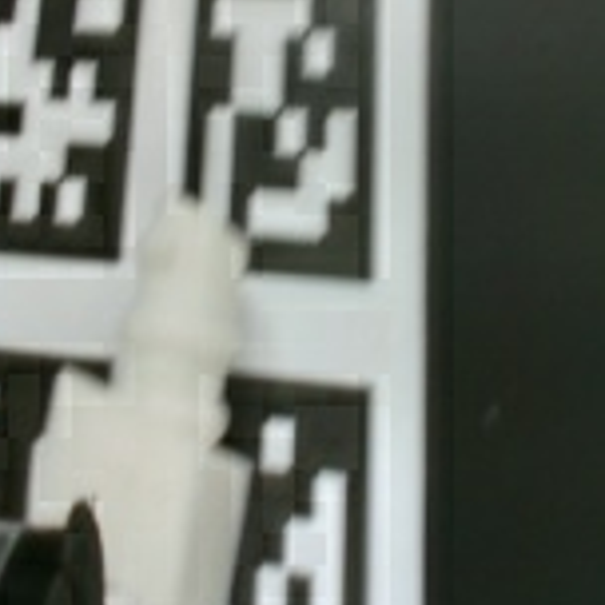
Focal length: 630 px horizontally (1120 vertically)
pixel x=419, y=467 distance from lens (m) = 0.135
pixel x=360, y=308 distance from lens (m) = 0.142
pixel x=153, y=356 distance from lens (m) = 0.124
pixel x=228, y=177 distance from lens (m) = 0.152
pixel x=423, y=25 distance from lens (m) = 0.146
